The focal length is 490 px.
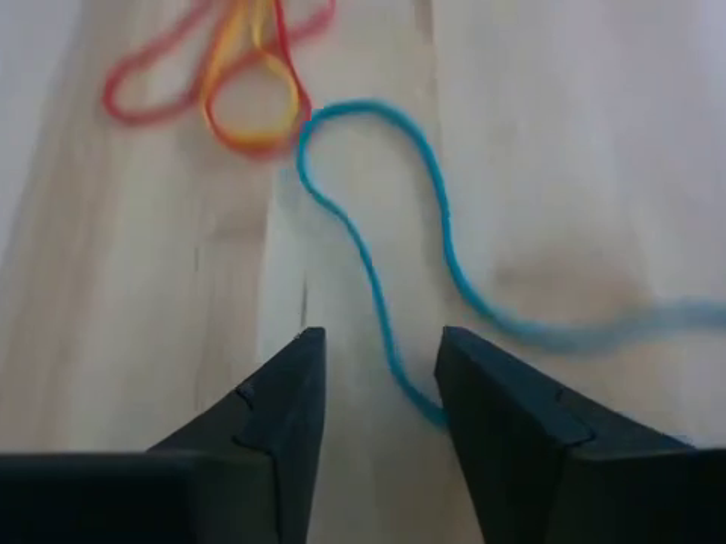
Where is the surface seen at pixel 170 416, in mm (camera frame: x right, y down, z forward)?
(-48, 36, 121)

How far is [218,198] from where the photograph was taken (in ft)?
0.453

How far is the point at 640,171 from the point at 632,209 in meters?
0.011

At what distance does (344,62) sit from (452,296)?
7.7 centimetres

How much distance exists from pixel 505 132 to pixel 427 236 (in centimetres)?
3.6

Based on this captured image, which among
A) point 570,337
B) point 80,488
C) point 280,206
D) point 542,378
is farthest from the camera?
point 280,206

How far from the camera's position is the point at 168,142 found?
5.78 inches

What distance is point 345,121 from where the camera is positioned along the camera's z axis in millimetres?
139

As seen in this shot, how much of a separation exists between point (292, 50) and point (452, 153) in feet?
0.199

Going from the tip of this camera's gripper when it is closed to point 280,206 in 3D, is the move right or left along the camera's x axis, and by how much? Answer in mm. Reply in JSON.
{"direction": "left", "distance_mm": 29}

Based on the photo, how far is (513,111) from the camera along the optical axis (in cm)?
13.3

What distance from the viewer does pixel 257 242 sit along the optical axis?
0.132 m

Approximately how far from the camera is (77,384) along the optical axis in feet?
0.417

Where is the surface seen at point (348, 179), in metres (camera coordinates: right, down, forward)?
(-0.004, -0.025, 0.134)

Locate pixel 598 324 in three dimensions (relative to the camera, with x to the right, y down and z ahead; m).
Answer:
(0.053, 0.012, 0.113)

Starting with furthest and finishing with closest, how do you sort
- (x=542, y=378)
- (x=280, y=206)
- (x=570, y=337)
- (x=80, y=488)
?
(x=280, y=206), (x=570, y=337), (x=542, y=378), (x=80, y=488)

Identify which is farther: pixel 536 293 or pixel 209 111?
pixel 209 111

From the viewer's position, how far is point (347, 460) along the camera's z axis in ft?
0.367

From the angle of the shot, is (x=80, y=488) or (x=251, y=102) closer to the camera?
(x=80, y=488)

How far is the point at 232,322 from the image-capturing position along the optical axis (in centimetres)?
12.6

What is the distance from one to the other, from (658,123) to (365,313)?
88mm

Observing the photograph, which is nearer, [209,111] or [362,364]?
[362,364]

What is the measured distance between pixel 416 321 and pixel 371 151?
0.049 meters

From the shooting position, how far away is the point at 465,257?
12.3 cm

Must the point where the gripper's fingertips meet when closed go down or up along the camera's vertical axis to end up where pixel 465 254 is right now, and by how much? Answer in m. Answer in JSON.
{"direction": "up", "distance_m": 0.022}

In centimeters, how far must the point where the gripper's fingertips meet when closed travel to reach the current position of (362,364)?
1.2

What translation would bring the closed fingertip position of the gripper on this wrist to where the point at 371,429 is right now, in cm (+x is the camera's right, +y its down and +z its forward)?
(-0.5, 1.8, 0.4)
